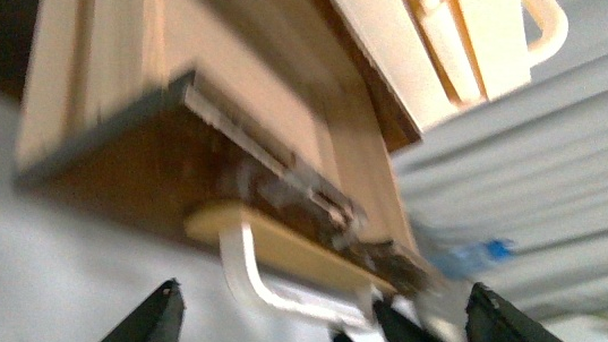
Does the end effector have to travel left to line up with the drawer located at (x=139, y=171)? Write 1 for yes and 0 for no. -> 1
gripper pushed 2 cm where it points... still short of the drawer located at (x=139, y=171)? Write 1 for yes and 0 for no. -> 1
